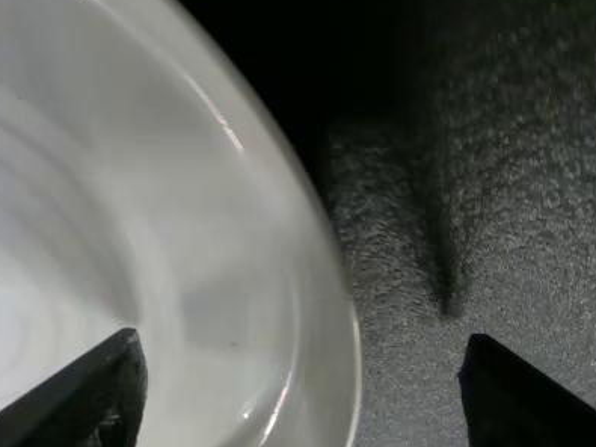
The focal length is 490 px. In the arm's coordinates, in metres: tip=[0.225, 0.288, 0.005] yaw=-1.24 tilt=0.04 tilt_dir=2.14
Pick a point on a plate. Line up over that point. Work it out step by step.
Plate: pixel (68, 198)
Going straight down, the gripper lands at: (301, 322)
Gap right in the image ~ -0.044 m
Gap up in the image ~ 0.028 m
Image right, in the arm's axes = (cos(yaw), sin(yaw)) = (cos(-1.24), sin(-1.24)) = (0.325, -0.946)
Image up, in the arm's axes = (-sin(yaw), cos(yaw)) = (0.946, 0.325)
Move = gap right * image right + gap up * image up = -0.044 * (0.325, -0.946) + 0.028 * (0.946, 0.325) = (0.012, 0.051) m
Target = tip + move = (0.225, 0.288) + (0.012, 0.051) = (0.237, 0.339) m
Length of the move = sqrt(0.012**2 + 0.051**2) = 0.052 m
Already lined up (within 0.02 m)? 0.052 >= 0.02, so no
